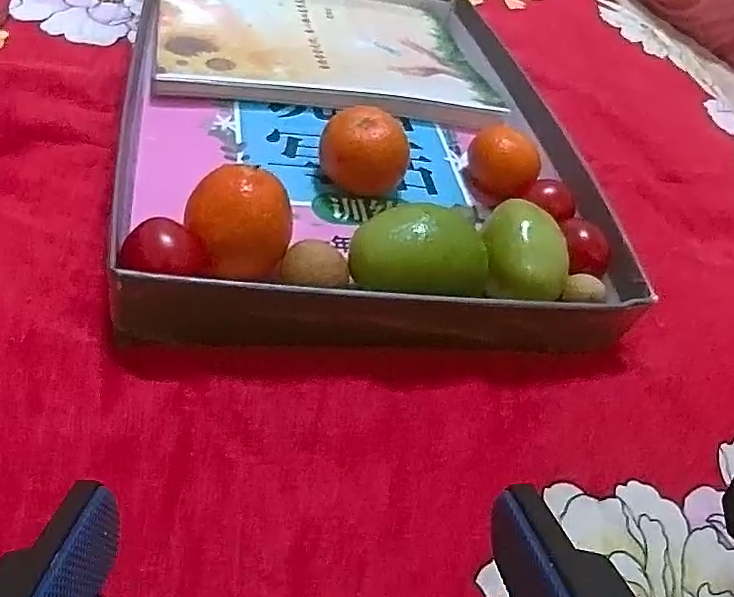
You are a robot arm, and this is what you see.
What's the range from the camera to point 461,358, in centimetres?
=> 24.6
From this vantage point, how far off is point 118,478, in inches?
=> 6.8
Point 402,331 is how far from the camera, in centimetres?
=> 23.0
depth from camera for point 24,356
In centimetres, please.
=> 18.5
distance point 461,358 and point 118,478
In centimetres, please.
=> 13.9
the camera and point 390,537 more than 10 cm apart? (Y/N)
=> Y
